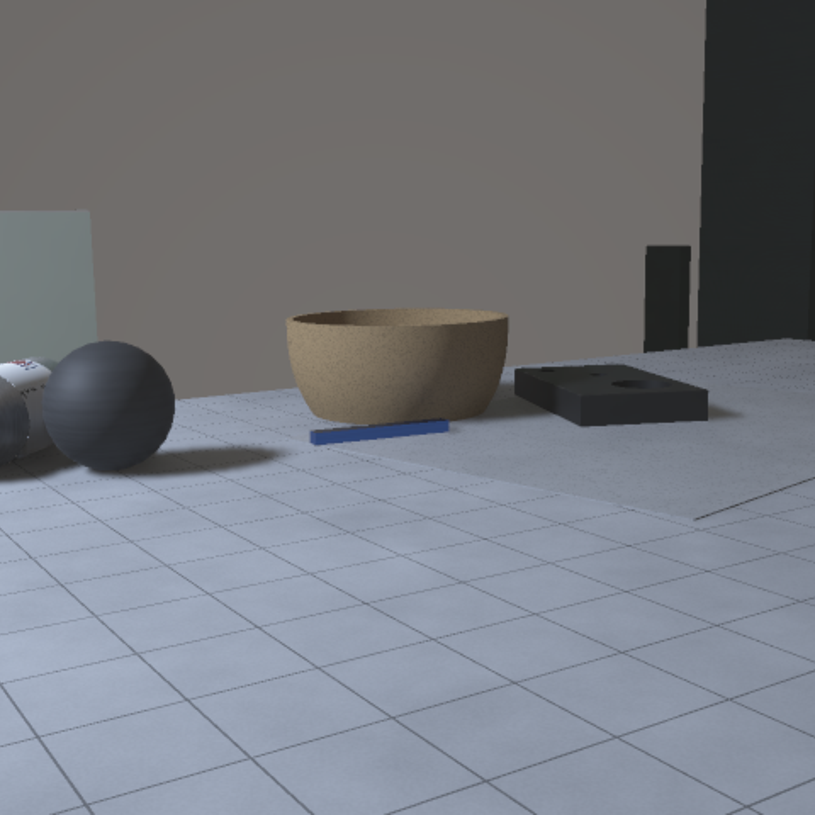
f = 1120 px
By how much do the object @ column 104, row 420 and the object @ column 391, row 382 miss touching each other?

about 0.103 m

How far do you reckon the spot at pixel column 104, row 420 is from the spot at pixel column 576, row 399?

about 0.244 m

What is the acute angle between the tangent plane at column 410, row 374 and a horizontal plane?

about 80 degrees

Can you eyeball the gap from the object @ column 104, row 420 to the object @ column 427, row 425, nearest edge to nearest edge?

about 0.071 m

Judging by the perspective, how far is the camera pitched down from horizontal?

about 9 degrees

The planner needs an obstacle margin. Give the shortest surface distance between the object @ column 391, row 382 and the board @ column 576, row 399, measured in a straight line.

about 0.022 m

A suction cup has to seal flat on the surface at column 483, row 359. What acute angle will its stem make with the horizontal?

about 7 degrees

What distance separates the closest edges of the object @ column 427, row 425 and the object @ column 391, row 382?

about 0.013 m

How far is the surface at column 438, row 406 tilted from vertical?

about 26 degrees

